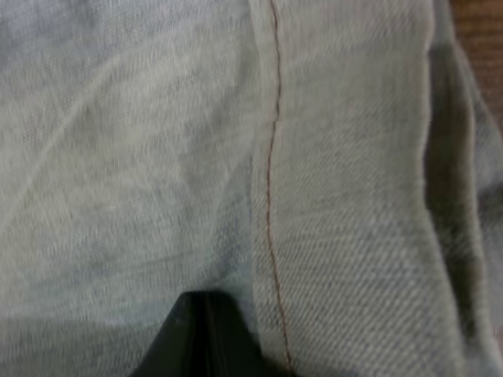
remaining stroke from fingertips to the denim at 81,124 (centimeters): 2
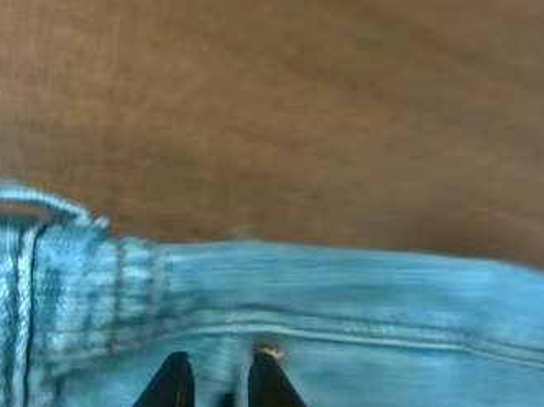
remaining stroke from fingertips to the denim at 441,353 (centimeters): 9
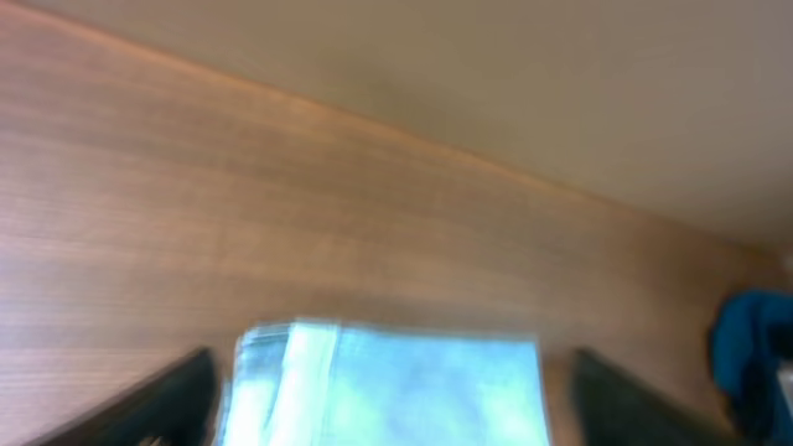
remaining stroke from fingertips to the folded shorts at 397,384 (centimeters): 17
